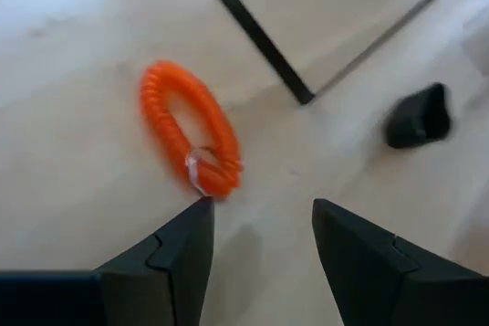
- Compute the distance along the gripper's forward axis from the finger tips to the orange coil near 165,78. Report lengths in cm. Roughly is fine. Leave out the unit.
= 4
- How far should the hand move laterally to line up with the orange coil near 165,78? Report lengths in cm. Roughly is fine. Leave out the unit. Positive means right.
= -4
